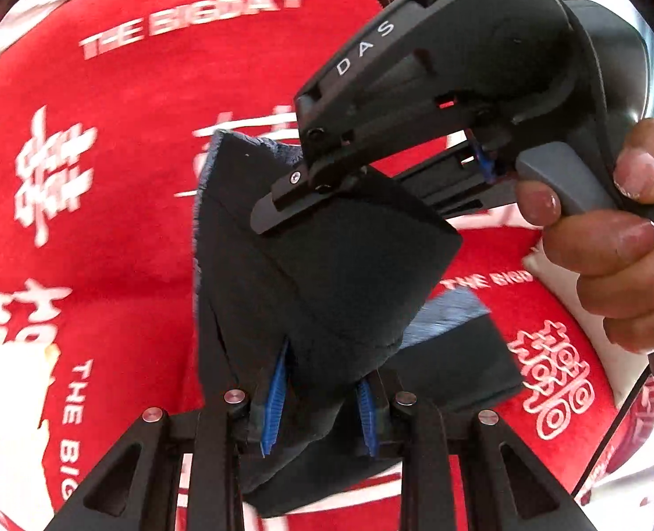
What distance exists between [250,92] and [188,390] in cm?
37.2

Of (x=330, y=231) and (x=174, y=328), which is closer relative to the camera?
(x=330, y=231)

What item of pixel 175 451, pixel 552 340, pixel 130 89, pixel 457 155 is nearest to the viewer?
pixel 175 451

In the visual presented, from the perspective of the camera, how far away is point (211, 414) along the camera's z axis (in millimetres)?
66

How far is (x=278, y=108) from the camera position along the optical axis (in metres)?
0.28

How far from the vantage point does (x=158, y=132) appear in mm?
267

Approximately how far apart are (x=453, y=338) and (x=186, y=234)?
0.35m

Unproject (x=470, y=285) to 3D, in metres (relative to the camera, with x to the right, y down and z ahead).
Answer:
(0.237, 0.031, 0.410)

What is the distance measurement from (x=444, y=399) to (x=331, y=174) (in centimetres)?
24.9

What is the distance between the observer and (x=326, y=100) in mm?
63

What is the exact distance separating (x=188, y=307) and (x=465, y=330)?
38.1 centimetres

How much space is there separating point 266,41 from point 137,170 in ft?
0.75

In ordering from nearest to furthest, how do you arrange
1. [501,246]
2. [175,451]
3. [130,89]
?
[175,451], [130,89], [501,246]

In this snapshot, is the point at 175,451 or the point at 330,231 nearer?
the point at 175,451

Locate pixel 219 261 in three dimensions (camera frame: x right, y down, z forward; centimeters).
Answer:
(-6.1, -0.3, 14.9)

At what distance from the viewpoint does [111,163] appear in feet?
0.84

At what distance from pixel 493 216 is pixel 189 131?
1.603 feet

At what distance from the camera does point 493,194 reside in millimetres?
106

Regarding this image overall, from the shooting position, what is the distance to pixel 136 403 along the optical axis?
0.808 ft

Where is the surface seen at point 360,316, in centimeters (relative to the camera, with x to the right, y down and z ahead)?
(1.2, 1.9, 10.1)

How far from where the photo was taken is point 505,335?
0.33m

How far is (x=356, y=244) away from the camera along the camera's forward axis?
3.92 inches

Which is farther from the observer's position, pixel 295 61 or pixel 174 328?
pixel 174 328
